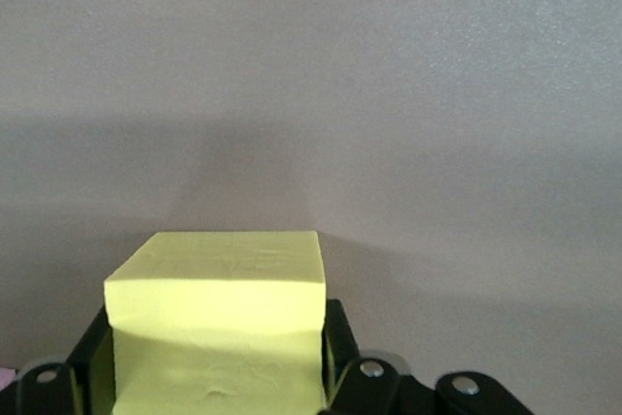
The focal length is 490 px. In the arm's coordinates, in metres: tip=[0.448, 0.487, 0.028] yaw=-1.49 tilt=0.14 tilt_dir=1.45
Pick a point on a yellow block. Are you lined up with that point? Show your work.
Yellow block: pixel (216, 315)
Going straight down, the gripper lands at: (222, 321)
Error right in the image ≈ 0.005 m
Error up in the image ≈ 0.018 m
Image right, in the arm's axes = (cos(yaw), sin(yaw)) = (cos(-1.49), sin(-1.49)) = (0.081, -0.997)
Image up, in the arm's axes = (-sin(yaw), cos(yaw)) = (0.997, 0.081)
Move = error right × image right + error up × image up = 0.005 × (0.081, -0.997) + 0.018 × (0.997, 0.081) = (0.018, -0.004) m
Target = tip + move = (0.448, 0.487) + (0.018, -0.004) = (0.466, 0.483) m
Length of the move = √(0.018² + (-0.004)²) = 0.018 m
Lined up (within 0.02 m)? 0.018 < 0.02, so yes
